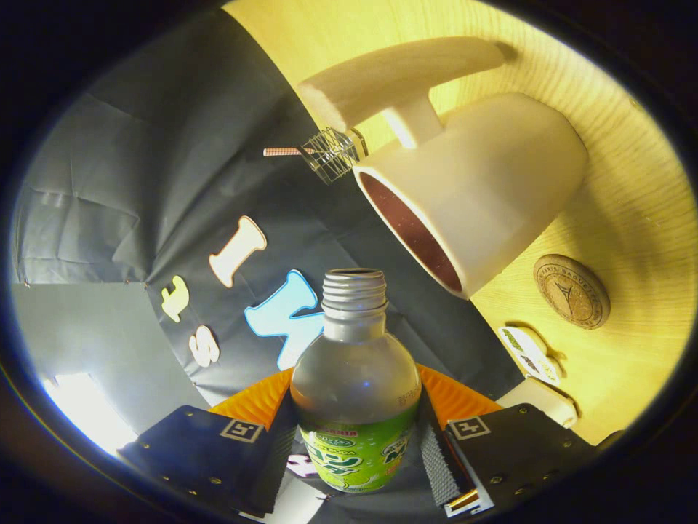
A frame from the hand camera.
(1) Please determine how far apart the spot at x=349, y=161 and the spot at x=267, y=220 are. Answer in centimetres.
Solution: 46.7 cm.
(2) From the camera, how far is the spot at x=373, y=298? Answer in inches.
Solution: 3.9 in.
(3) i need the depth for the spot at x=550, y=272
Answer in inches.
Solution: 5.6 in.
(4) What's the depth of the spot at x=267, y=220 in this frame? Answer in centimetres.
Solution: 77.9 cm.
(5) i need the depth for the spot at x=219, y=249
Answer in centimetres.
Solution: 84.5 cm.
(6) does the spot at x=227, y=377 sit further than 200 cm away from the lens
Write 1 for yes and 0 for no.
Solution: 0
